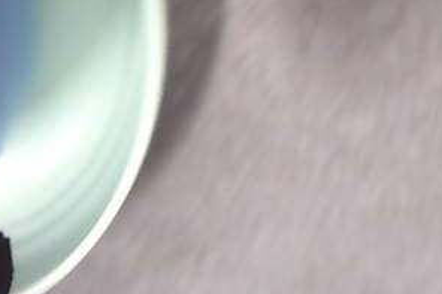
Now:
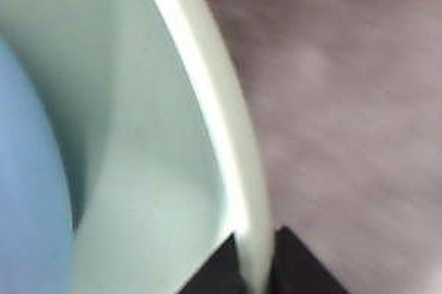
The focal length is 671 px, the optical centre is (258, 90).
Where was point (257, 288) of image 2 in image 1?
moved
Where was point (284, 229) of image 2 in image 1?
on the gripper
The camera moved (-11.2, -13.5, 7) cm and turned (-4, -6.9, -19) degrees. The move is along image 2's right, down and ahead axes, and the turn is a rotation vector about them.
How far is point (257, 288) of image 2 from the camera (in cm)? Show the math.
Same point in image 1: it moved, so can't triangulate
Depth: about 10.6 cm
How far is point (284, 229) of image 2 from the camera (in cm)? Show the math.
Same point in image 1: it moves with the camera, so can't triangulate
Depth: about 12.2 cm
